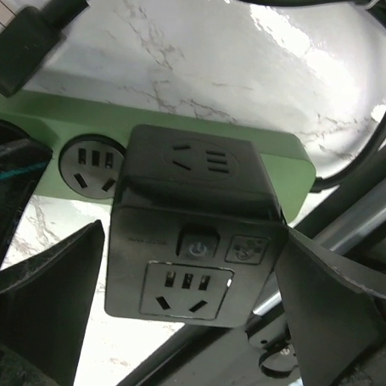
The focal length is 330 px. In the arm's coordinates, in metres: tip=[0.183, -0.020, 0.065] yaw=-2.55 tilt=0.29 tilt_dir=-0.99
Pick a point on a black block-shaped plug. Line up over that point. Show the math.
Black block-shaped plug: at (190, 225)
Where the gripper would land: (185, 229)
Error right in the image ≈ 0.001 m
Error up in the image ≈ 0.029 m
Image right, in the arm's axes = (cos(yaw), sin(yaw)) = (cos(-2.55), sin(-2.55)) = (-0.830, -0.558)
Image up, in the arm's axes = (-sin(yaw), cos(yaw)) = (0.558, -0.830)
Move = error right × image right + error up × image up = 0.001 × (-0.830, -0.558) + 0.029 × (0.558, -0.830) = (0.015, -0.025) m
Target = tip + move = (0.183, -0.020) + (0.015, -0.025) = (0.198, -0.045) m
Distance to move = √(0.015² + (-0.025)²) = 0.029 m
Lined up before the move (within 0.02 m)? 0.029 ≥ 0.02, so no
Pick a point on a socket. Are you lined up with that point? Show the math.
Socket: at (30, 115)
Where the gripper would land: (185, 229)
Error right in the image ≈ -0.069 m
Error up in the image ≈ 0.044 m
Image right, in the arm's axes = (cos(yaw), sin(yaw)) = (cos(-2.55), sin(-2.55)) = (-0.830, -0.558)
Image up, in the arm's axes = (-sin(yaw), cos(yaw)) = (0.558, -0.830)
Move = error right × image right + error up × image up = -0.069 × (-0.830, -0.558) + 0.044 × (0.558, -0.830) = (0.082, 0.002) m
Target = tip + move = (0.183, -0.020) + (0.082, 0.002) = (0.265, -0.018) m
Distance to move = √(0.082² + 0.002²) = 0.082 m
Lined up (within 0.02 m)? 0.082 ≥ 0.02, so no
